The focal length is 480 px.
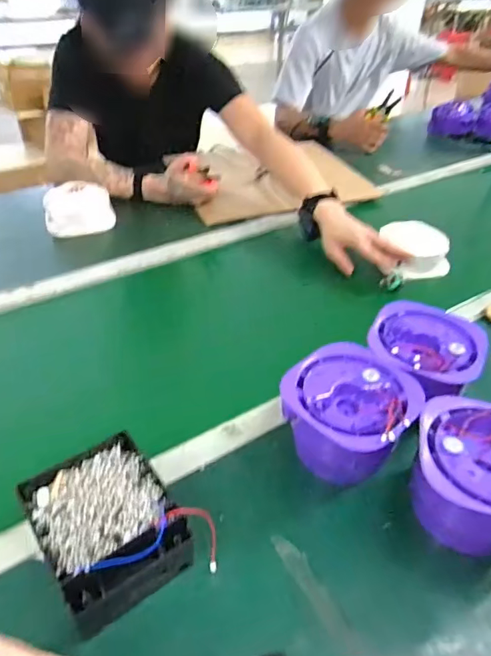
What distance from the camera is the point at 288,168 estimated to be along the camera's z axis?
1.04m

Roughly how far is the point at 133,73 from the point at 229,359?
2.217ft

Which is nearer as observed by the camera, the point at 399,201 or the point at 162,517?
the point at 162,517

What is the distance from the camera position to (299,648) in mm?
433

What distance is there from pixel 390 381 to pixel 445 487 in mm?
143

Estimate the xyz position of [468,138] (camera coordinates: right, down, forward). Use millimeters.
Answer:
(778, -660, 1676)

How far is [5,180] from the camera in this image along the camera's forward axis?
5.722 ft

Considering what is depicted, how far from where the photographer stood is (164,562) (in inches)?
18.21

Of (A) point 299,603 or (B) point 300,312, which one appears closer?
(A) point 299,603

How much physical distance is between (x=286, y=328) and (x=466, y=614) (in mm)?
646

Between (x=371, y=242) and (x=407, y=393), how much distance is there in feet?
1.40

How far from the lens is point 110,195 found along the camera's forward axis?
1.07 m

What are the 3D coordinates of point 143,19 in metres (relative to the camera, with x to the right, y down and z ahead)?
(-0.213, -0.645, 1.006)

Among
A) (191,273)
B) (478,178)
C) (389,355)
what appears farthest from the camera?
(478,178)

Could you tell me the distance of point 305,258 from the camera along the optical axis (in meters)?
1.02

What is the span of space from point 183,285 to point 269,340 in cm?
28.3

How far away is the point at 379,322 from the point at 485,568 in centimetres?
30.6

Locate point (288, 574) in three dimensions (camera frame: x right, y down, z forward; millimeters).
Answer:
(43, 245, 477)

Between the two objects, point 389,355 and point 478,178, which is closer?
point 389,355

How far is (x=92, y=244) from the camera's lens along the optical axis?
3.421 ft

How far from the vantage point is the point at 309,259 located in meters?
1.02

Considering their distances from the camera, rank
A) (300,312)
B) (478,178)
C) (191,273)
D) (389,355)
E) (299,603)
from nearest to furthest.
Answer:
1. (299,603)
2. (389,355)
3. (300,312)
4. (191,273)
5. (478,178)

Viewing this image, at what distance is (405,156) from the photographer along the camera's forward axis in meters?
1.95
